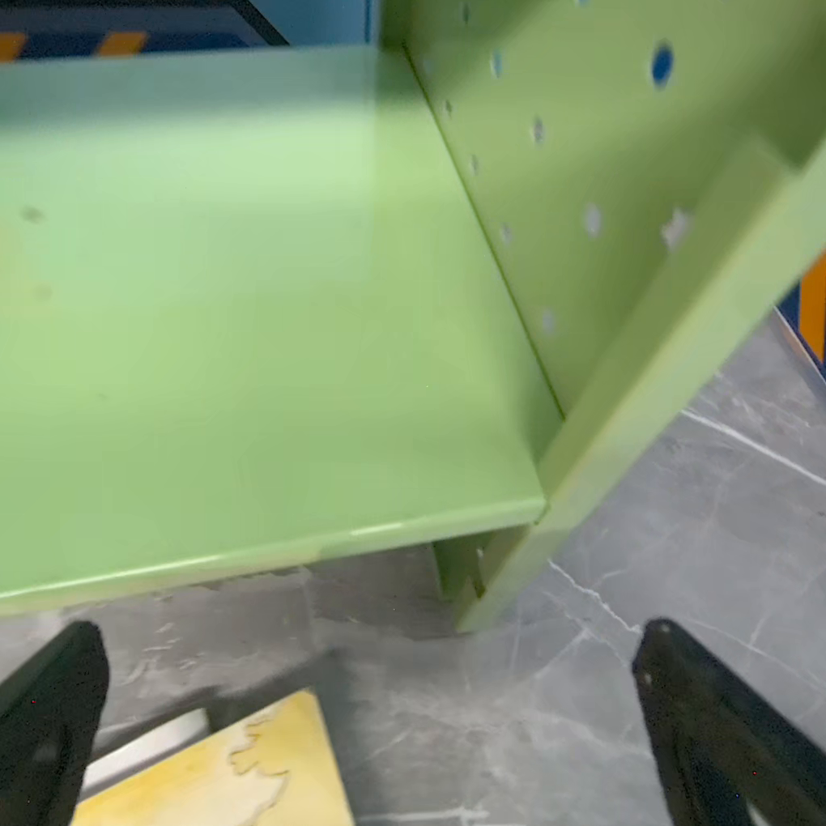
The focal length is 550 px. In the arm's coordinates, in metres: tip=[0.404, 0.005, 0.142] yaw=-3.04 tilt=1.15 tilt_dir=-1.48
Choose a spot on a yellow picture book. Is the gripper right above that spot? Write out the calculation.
Yellow picture book: pixel (254, 781)
Spot straight below the gripper: (359, 737)
Offset right in the picture ≈ -0.036 m
Offset up in the picture ≈ -0.013 m
Picture right, in the arm's axes = (cos(yaw), sin(yaw)) = (cos(-3.04), sin(-3.04)) = (-0.995, -0.101)
Picture up, in the arm's axes = (-sin(yaw), cos(yaw)) = (0.101, -0.995)
Move = offset right · picture right + offset up · picture up = -0.036 · (-0.995, -0.101) + (-0.013) · (0.101, -0.995) = (0.035, 0.017) m
New position = tip + move = (0.404, 0.005) + (0.035, 0.017) = (0.439, 0.022) m
Distance to move = √(0.035² + 0.017²) = 0.039 m
Lined up (within 0.02 m)? 0.039 ≥ 0.02, so no
